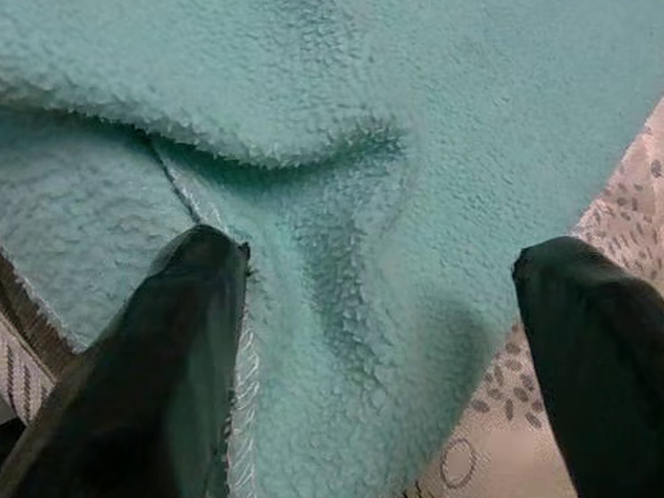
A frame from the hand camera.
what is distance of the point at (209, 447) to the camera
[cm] 7.8cm.
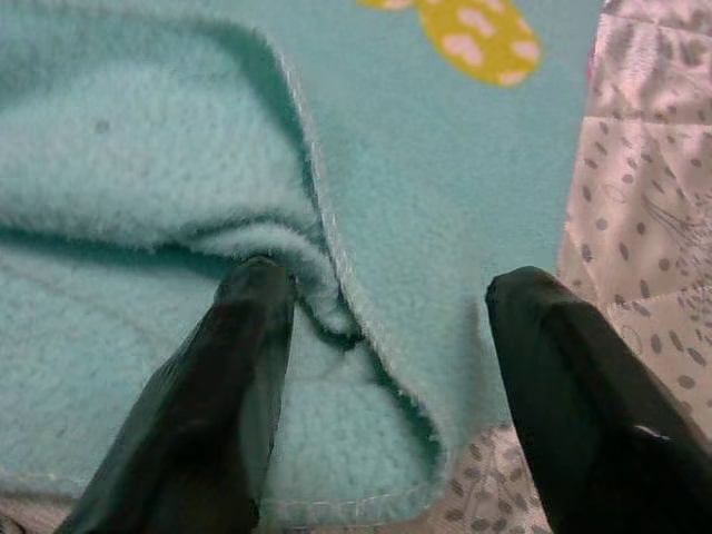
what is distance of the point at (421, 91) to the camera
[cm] 17.2cm.
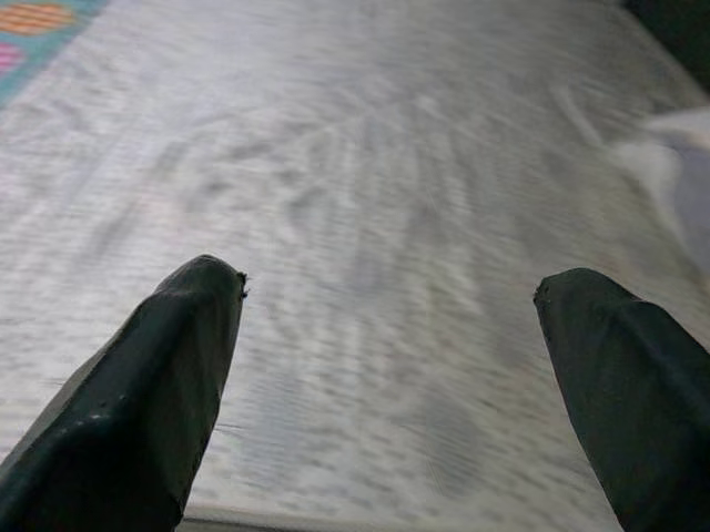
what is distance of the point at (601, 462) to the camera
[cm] 8.0cm.
